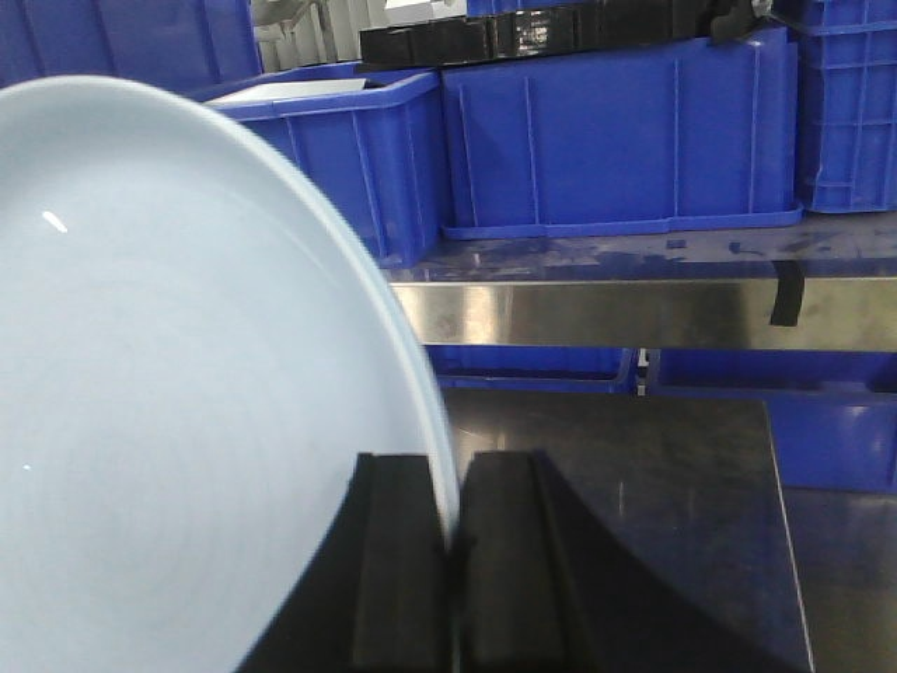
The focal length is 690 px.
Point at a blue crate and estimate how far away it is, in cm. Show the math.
Pixel: (670, 136)
Endpoints: (449, 144), (794, 125)
Apparent span = √((794 - 449)² + (144 - 125)²) = 346 px
Physical span ≈ 32.0 cm
Depth = focal length · physical span / apparent span = 690 · 32.0 / 346 = 63.8 cm
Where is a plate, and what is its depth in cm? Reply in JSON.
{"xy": [206, 342], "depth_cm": 15.2}
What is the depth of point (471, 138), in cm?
70.5
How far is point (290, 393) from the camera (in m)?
0.15
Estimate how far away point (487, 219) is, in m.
0.73
